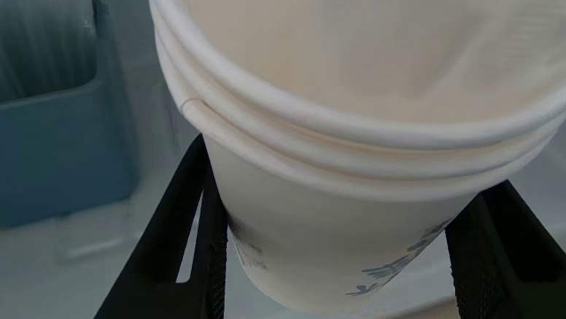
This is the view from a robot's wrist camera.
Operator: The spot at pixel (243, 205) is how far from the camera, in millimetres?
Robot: Roughly 97 millimetres from the viewpoint.
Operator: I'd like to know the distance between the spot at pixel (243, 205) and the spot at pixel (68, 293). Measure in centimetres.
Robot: 17.3 centimetres or so.
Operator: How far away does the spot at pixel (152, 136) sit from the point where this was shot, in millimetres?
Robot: The camera is 297 millimetres from the spot at pixel (152, 136).
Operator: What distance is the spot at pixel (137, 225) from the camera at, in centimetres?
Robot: It's 26.1 centimetres away.
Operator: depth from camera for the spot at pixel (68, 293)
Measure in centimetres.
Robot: Its depth is about 23.1 centimetres.
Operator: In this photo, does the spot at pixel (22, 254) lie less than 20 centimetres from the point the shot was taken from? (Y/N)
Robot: N
